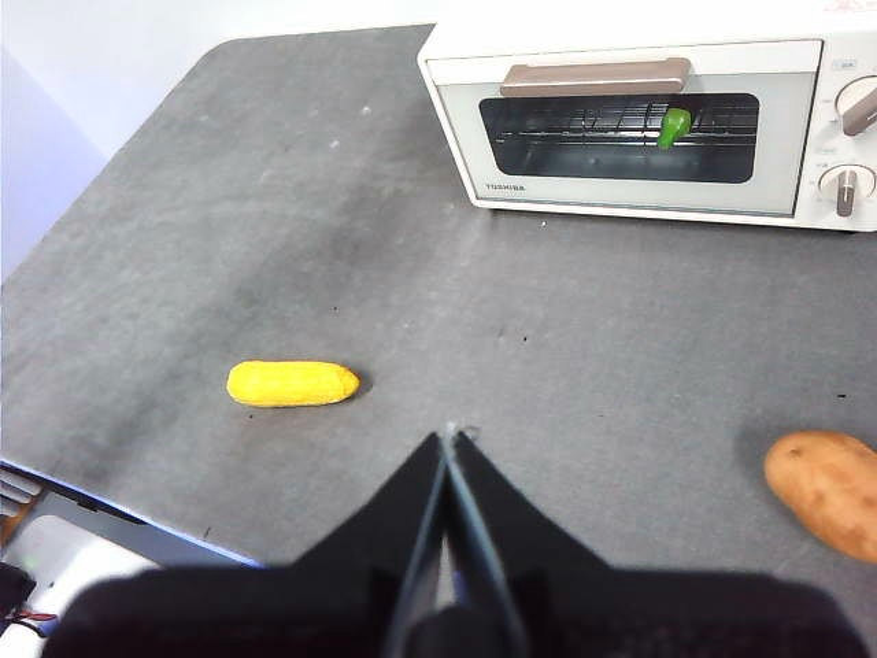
Input: Longest side of the corn near (x=256, y=383) — how long (centimeters)? Number only.
Output: 12.7
Input: Which of the corn near (x=256, y=383) and the potato near (x=820, y=472) is the camera farther from?
Output: corn
Input: Measure the width of the corn near (x=256, y=383) from the image. [centimeters] Number only.
Output: 3.9
Input: What's the as-the-crow-flies distance from the corn near (x=256, y=383) to the potato near (x=820, y=472) (centimeters)? Number only.
Output: 45.0
